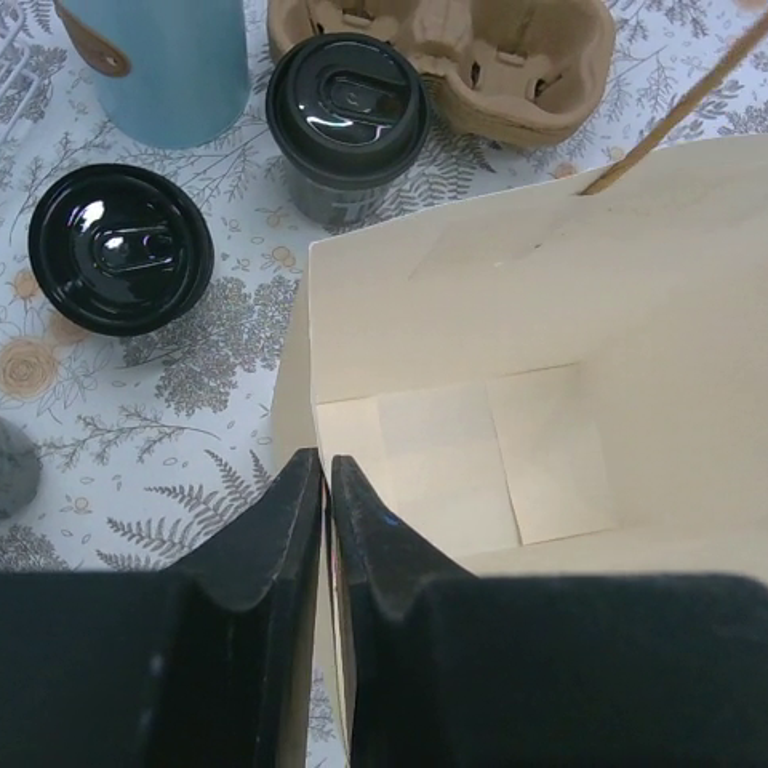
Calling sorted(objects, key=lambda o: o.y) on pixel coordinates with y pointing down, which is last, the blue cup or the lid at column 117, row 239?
the lid
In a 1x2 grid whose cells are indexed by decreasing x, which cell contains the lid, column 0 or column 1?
column 1
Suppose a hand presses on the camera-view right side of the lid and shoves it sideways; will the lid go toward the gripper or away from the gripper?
away from the gripper
